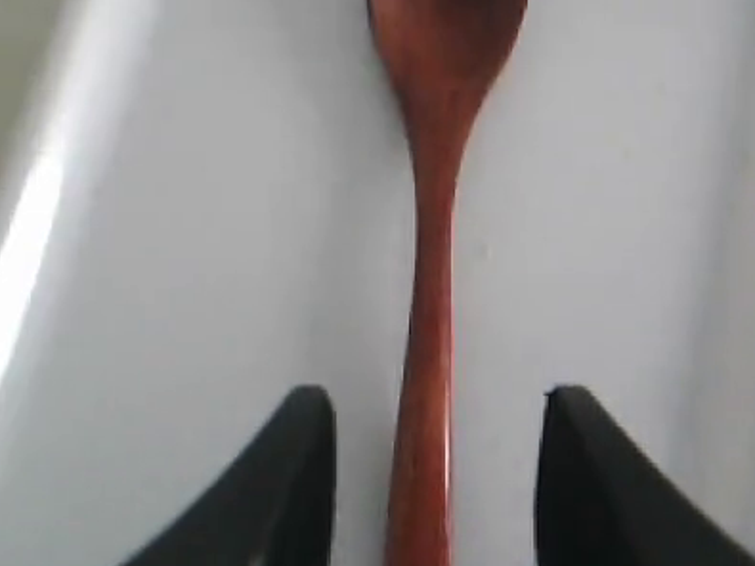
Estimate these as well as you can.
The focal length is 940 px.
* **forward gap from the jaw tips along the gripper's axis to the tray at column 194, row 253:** 11.6 cm
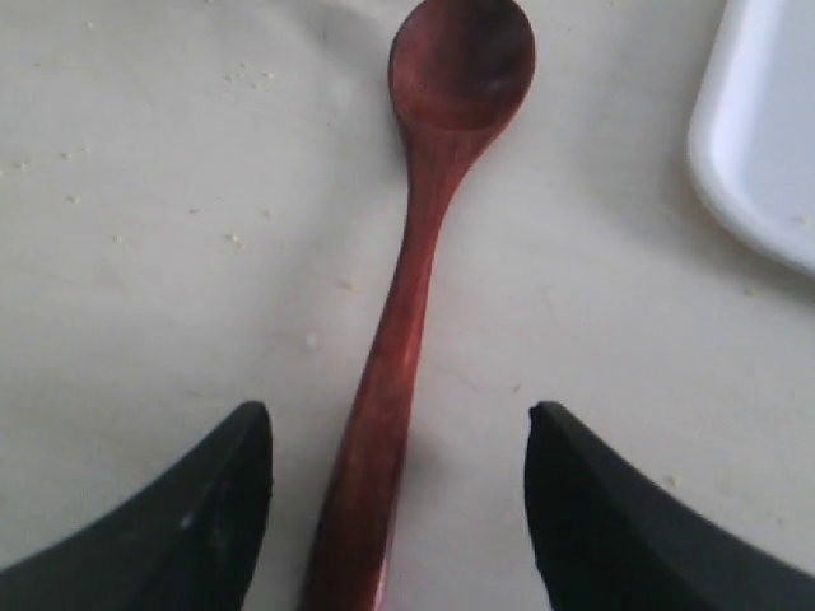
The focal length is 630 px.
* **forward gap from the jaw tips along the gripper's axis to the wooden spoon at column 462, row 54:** 10.3 cm
